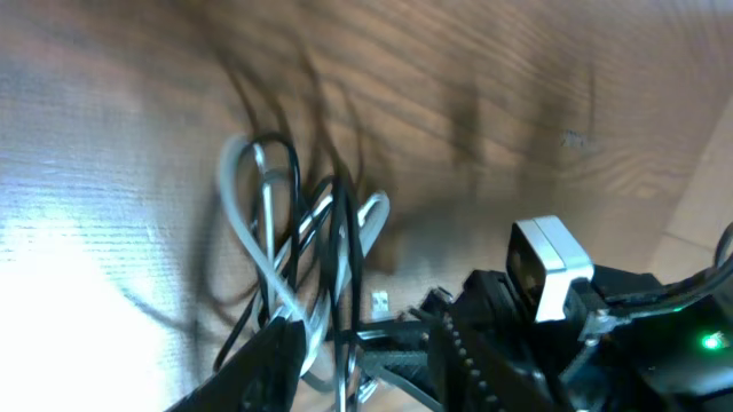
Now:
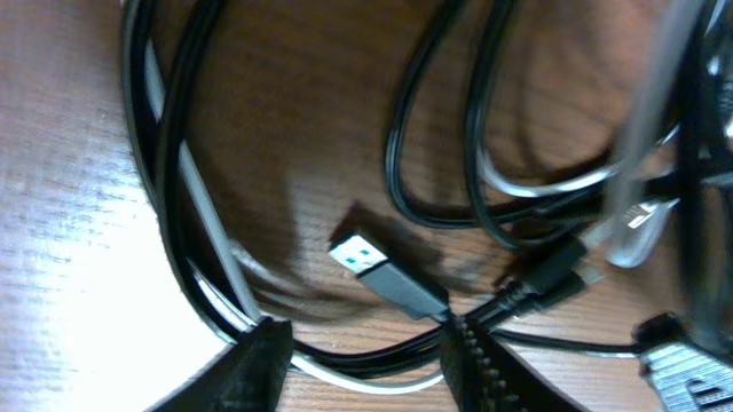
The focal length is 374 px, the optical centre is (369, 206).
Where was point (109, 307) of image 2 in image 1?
[113, 320]
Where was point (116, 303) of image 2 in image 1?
[117, 317]
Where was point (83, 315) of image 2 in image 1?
[98, 329]
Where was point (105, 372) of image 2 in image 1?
[114, 363]
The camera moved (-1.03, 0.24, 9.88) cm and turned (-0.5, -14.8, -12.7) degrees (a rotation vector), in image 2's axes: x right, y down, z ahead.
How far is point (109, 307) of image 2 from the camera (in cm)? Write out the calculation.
Match in image 1: (113, 320)
Lens distortion: small
Without the rotation = (113, 320) rotated by (0.5, 14.8, 12.7) degrees = (221, 260)
Disparity in x = 221 - 109 = 112 px
Pixels from centre = 221 - 369 = -148 px
Depth = (focal length * move right - pixels from centre * move ahead) / disparity = (374 * (-1.03) - (-148) * 9.88) / 112 = (-385.22 - (-1462.24)) / 112 = 1077.02 / 112 = 9.6 cm
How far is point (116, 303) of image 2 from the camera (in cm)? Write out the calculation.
Match in image 1: (117, 317)
Lens distortion: small
Without the rotation = (117, 317) rotated by (0.5, 14.8, 12.7) degrees = (224, 259)
Disparity in x = 224 - 116 = 108 px
Pixels from centre = 224 - 369 = -145 px
Depth = (focal length * move right - pixels from centre * move ahead) / disparity = (374 * (-1.03) - (-145) * 9.88) / 108 = (-385.22 - (-1432.6)) / 108 = 1047.38 / 108 = 9.7 cm
